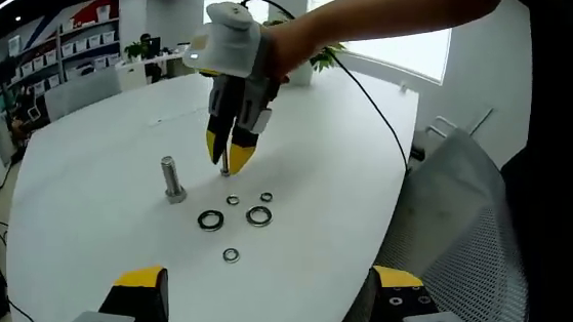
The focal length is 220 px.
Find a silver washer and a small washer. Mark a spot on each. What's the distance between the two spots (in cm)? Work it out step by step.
Silver washer: at (231, 254), depth: about 23.2 cm
Small washer: at (253, 210), depth: about 28.9 cm
Difference across the image: about 4.9 cm
Depth difference = 28.9 - 23.2 = 5.7 cm
Total distance = sqrt(difference across the image^2 + depth difference^2) = sqrt(4.9^2 + 5.7^2) = 7.5 cm
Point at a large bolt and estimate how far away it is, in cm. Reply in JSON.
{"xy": [175, 193], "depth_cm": 29.0}
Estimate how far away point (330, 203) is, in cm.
30.9
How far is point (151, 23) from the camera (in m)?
3.255
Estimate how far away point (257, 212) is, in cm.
28.7
